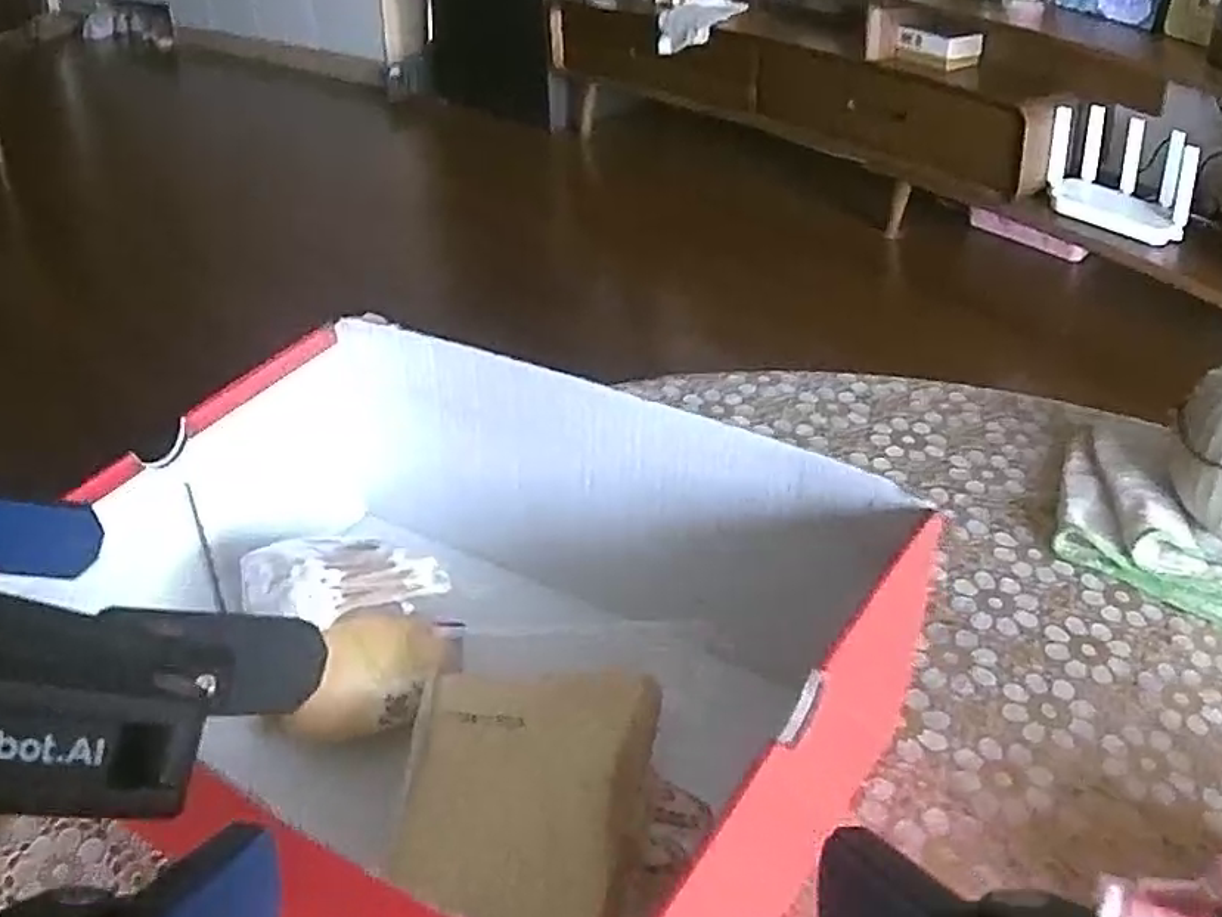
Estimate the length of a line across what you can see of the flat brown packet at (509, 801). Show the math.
True span: about 7.8 cm
Opposite edges: (409, 781), (651, 831)
Apparent span = sqrt((651 - 409)^2 + (831 - 781)^2) = 247 px
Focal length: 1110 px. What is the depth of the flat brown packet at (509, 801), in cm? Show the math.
Depth = focal length * true span / apparent span = 1110 * 7.8 / 247 = 35.1 cm
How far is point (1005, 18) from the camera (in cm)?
150.9
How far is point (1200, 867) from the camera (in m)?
0.34
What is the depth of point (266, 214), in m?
2.20
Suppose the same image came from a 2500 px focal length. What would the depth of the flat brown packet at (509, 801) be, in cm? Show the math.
Depth = focal length * true span / apparent span = 2500 * 7.8 / 247 = 78.9 cm
